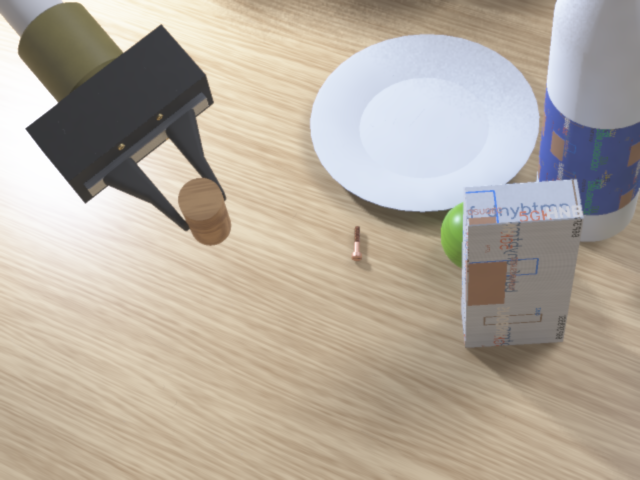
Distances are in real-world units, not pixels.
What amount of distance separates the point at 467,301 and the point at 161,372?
0.267 meters

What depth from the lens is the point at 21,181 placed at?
1118mm

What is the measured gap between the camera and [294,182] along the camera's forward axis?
108.8 cm

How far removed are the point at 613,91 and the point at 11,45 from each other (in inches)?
25.70

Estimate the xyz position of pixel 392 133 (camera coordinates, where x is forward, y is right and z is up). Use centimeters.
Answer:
(110.4, 6.8, 10.0)

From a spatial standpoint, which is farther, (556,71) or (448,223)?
(448,223)

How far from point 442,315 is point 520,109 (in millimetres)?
226

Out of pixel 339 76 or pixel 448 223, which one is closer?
pixel 448 223

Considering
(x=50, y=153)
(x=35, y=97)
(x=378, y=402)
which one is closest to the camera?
(x=50, y=153)

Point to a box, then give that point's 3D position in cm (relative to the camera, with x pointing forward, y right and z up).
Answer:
(519, 261), at (86.6, 14.7, -1.6)

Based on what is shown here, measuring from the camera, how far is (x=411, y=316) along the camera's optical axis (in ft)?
3.271

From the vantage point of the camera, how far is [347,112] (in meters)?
1.117

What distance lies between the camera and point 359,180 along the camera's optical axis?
1066 millimetres

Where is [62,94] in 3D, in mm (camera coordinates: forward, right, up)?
(831, -182, 103)

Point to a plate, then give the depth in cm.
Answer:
[424, 121], 110.9 cm

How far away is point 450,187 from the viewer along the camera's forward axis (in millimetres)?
1055

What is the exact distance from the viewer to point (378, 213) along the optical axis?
1.059 metres

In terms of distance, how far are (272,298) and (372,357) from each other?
0.106 meters

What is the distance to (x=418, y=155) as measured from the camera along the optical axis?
42.79 inches
